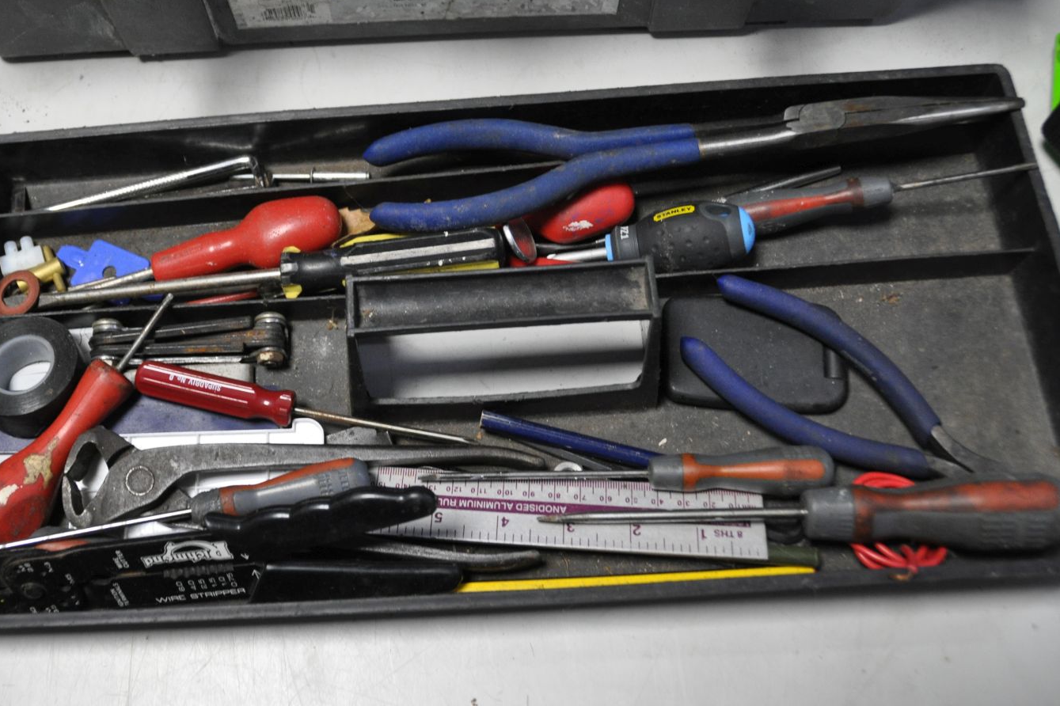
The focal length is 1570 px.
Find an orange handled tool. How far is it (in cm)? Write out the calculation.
Position in the image: (699, 472)
Edges: (424, 477), (833, 468)
Apparent size = √((833 - 424)² + (477 - 468)²) = 409 px
Actual size ≈ 15.9 cm
Distance from the camera = focal length × actual size / apparent size = 1570 × 15.9 / 409 = 61.0 cm
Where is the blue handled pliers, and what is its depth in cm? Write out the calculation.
Position in the image: (639, 149)
Edges: (376, 211), (1022, 103)
Apparent size = √((1022 - 376)² + (211 - 103)²) = 655 px
Actual size ≈ 27.7 cm
Distance from the camera = focal length × actual size / apparent size = 1570 × 27.7 / 655 = 66.4 cm
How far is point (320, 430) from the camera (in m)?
0.654
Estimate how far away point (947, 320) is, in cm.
66.6
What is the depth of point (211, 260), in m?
0.680
